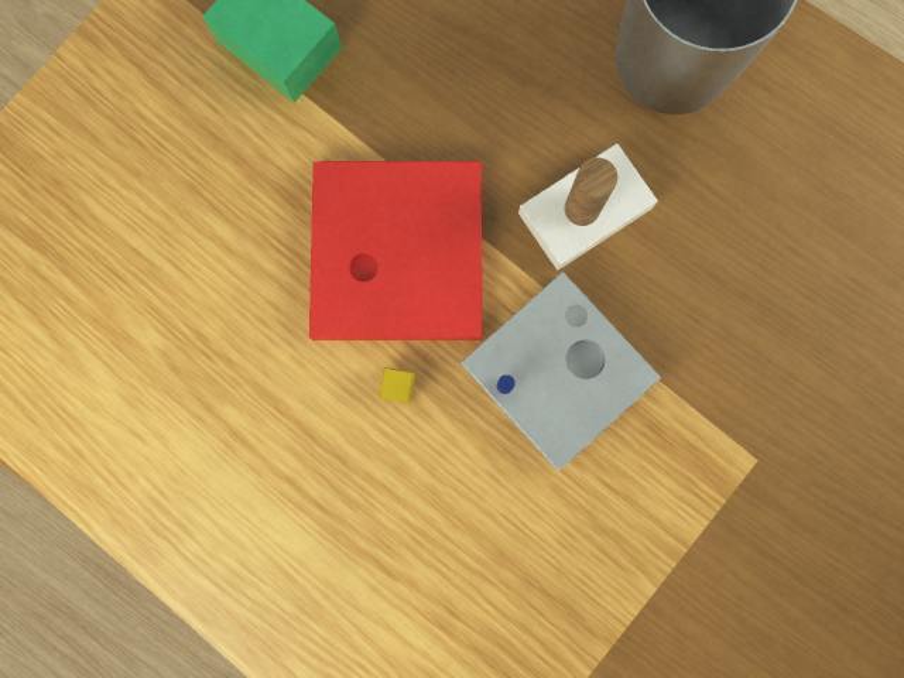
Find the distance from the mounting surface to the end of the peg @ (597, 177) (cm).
6.9 cm

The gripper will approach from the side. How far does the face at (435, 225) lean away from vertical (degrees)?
90°

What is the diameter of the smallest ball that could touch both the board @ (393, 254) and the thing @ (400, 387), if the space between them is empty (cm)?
2.0 cm

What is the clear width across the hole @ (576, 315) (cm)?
1.5 cm

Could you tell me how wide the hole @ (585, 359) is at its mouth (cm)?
2.5 cm

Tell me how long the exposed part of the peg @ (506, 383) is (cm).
2.2 cm

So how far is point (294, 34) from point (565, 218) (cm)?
21.4 cm

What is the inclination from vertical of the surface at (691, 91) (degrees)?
4°

